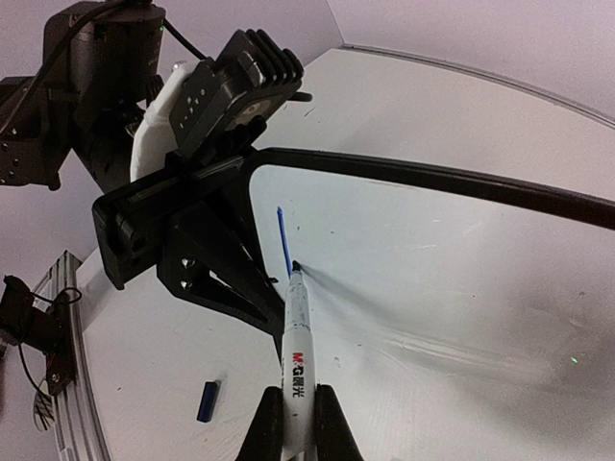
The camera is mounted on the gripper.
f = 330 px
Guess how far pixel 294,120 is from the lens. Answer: 0.519 m
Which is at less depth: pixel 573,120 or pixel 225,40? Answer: pixel 573,120
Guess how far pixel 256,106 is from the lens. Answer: 0.111 m
